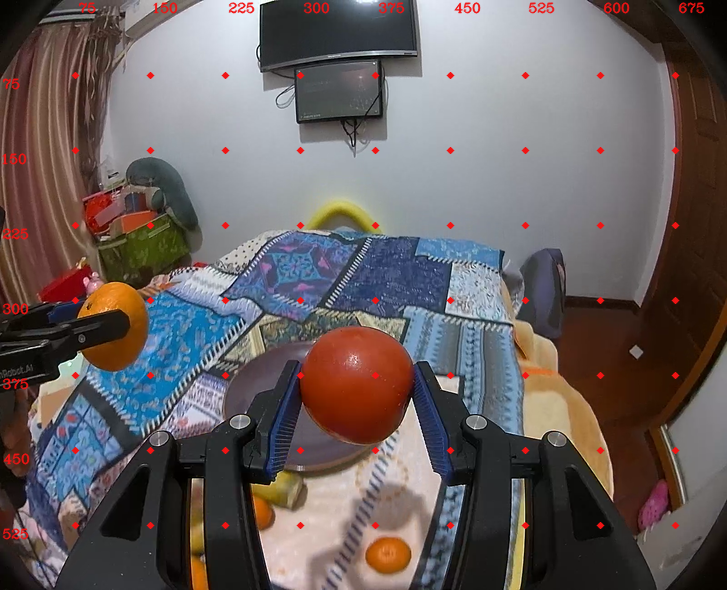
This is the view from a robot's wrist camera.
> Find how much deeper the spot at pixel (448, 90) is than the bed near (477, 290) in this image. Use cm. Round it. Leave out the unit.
47
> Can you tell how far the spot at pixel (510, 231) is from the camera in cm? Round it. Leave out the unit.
126
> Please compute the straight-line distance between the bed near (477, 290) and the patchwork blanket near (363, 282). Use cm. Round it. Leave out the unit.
22
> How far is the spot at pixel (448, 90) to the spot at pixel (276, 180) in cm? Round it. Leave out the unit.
96
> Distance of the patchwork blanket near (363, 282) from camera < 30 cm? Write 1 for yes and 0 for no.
0
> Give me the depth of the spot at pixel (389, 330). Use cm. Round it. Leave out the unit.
43
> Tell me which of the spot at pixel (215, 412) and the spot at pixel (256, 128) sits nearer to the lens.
spot at pixel (215, 412)
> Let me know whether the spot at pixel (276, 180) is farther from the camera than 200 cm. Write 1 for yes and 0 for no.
0
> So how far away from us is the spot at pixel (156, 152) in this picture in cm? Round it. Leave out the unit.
125
